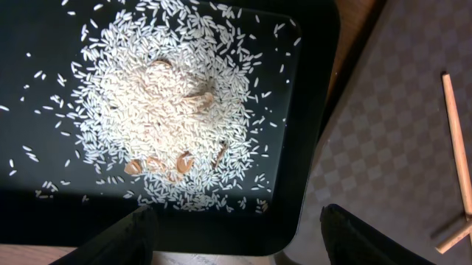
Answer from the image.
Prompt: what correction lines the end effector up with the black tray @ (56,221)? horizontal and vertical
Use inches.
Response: 5.4 inches left and 2.7 inches down, roughly.

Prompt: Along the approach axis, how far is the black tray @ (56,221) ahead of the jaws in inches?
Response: About 2.4 inches along the axis.

